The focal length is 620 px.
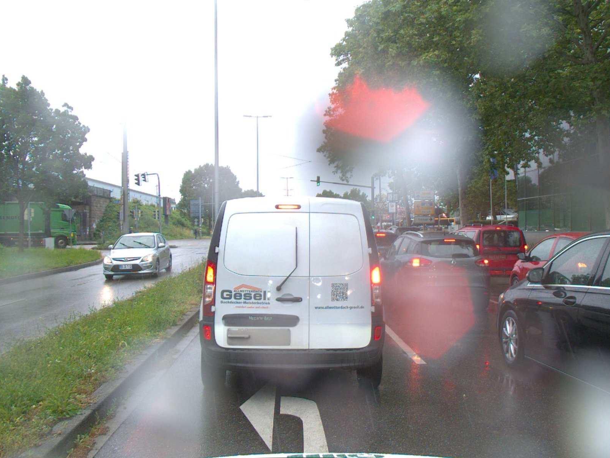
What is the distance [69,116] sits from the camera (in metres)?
31.3

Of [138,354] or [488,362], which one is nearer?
[138,354]

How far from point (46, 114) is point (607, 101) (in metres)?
25.7

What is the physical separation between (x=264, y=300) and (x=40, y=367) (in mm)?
2191

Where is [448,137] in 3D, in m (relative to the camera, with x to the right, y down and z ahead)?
(7.84, -4.79, 33.70)

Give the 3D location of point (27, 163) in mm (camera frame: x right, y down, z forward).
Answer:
(-14628, -3275, 32389)

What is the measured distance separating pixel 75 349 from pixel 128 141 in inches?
1904

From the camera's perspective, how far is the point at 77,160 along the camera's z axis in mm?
33340

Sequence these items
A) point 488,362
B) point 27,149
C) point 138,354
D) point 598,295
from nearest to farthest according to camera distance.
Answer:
1. point 598,295
2. point 138,354
3. point 488,362
4. point 27,149

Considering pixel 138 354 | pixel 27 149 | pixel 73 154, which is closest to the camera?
pixel 138 354

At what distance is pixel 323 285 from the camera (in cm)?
548

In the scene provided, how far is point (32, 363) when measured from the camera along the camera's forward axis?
5900mm

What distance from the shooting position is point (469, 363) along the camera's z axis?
1125cm

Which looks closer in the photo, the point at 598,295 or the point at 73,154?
the point at 598,295

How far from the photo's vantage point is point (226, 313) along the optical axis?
5487 mm

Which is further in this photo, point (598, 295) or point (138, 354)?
point (138, 354)

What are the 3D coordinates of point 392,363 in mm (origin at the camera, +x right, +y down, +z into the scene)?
(770, 1129, 5454)

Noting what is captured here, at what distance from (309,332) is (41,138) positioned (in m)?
28.2

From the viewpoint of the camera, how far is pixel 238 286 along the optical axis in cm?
547

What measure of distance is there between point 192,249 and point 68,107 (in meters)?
28.7

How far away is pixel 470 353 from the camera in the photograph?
1132cm

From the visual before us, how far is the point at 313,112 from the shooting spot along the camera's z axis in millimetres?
5484

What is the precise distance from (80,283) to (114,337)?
13.4 m
